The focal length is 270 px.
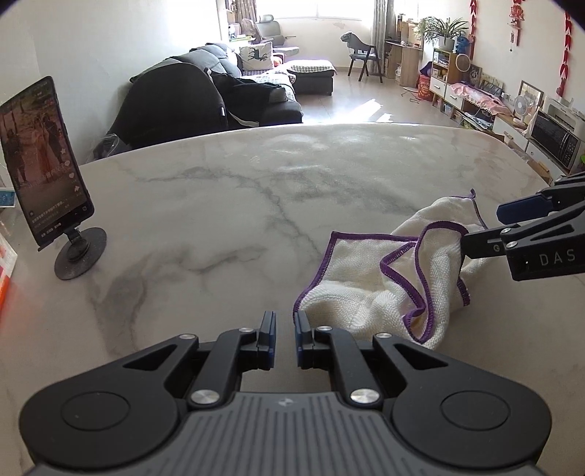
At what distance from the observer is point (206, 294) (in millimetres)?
213

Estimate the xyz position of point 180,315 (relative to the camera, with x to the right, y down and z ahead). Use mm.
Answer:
(-83, 50, 200)

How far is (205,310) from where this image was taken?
0.203m

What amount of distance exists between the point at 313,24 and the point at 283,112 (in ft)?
12.748

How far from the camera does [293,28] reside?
333.5 centimetres

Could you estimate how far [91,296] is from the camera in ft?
0.705

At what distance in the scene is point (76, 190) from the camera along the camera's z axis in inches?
7.98

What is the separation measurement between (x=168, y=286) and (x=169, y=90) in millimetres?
956

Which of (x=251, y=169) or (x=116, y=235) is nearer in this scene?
(x=116, y=235)

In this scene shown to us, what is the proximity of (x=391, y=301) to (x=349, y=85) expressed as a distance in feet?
12.936

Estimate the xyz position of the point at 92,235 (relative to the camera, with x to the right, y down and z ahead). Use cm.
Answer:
(-23.6, -2.0, 27.2)

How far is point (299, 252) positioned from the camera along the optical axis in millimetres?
238

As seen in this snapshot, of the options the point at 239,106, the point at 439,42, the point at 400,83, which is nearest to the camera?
the point at 239,106

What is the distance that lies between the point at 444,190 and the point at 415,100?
351.6cm

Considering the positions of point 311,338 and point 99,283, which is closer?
point 311,338

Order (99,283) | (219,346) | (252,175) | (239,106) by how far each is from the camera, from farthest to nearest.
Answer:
1. (239,106)
2. (252,175)
3. (99,283)
4. (219,346)

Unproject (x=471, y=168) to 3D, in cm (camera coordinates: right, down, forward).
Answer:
(28.3, -12.8, 32.9)

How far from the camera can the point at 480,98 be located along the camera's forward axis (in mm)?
1807

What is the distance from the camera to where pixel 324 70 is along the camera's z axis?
257.2 centimetres

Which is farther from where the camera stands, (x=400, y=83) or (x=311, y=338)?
(x=400, y=83)

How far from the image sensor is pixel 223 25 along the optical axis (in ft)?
8.759

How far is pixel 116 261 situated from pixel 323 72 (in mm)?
3175

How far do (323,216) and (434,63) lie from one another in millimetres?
3559
